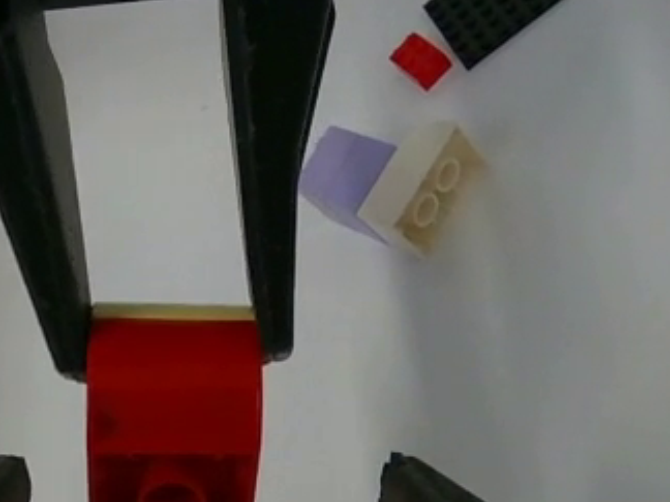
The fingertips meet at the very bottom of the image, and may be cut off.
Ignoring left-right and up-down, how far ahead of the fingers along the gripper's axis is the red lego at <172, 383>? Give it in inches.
0.4
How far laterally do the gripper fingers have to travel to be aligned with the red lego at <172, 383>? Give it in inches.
0.2 to the left
